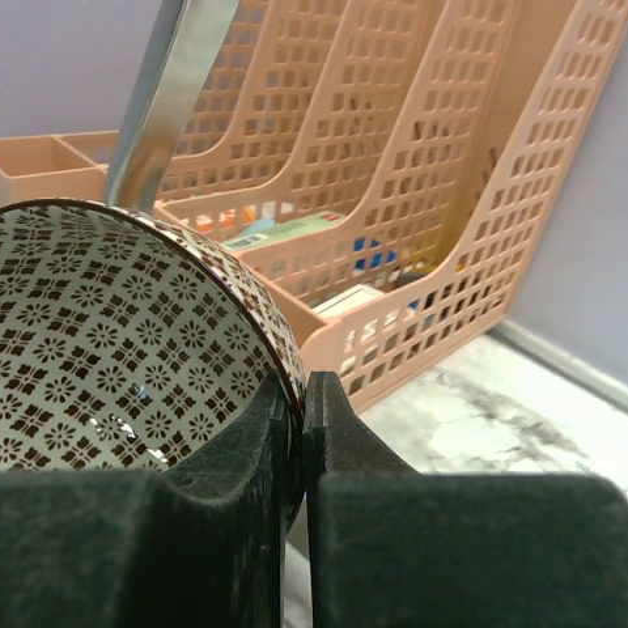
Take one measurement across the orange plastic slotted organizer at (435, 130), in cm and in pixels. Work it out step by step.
Actual size ≈ 27.8 cm
Edges: (238, 96), (543, 224)
Size in pixels = √((543 - 238)² + (224 - 96)²) = 331 px
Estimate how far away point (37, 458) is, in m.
0.163
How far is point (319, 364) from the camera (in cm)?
26.4
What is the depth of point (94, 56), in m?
0.446
